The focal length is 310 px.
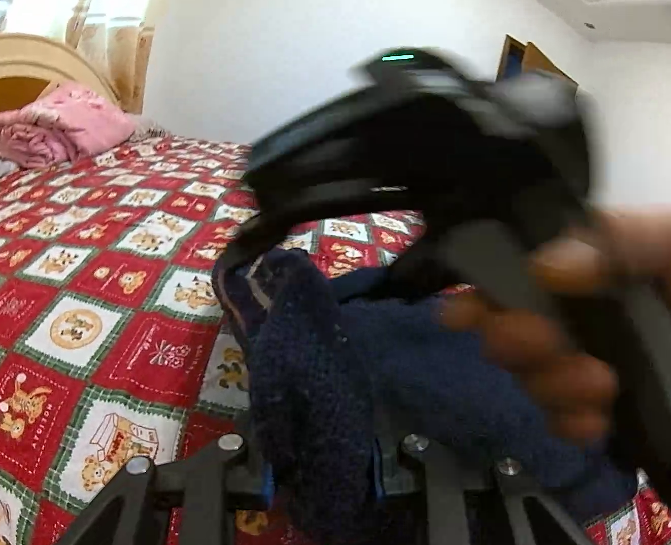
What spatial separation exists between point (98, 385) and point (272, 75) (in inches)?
76.82

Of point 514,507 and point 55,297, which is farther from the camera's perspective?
point 55,297

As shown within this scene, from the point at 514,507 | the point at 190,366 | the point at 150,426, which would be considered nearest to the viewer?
the point at 514,507

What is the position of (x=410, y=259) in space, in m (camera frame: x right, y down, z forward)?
(0.039, -0.007, 0.158)

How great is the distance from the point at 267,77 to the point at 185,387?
76.38 inches

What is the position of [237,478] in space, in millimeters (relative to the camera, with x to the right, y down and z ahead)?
(-25, 52, 64)

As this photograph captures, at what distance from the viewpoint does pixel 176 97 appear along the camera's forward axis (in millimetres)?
1542

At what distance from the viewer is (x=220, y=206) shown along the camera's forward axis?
1.541ft

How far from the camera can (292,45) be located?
1531mm

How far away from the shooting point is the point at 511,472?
5.9cm

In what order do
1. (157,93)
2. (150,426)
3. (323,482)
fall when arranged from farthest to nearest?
(157,93) → (150,426) → (323,482)

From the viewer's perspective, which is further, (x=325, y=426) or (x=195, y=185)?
(x=195, y=185)

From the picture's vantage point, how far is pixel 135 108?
1241 mm

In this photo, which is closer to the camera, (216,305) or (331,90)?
(216,305)

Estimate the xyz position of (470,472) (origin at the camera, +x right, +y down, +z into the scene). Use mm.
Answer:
(37, 52, 65)

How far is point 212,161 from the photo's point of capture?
75.6cm

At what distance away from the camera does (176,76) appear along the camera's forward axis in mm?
1477

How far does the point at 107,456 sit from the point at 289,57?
204.0 cm

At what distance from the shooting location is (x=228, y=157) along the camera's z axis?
856 millimetres

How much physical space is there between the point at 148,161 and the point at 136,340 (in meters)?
0.66

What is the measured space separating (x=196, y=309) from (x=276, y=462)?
198mm

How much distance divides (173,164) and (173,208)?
0.33m

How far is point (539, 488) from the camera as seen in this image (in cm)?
5.1
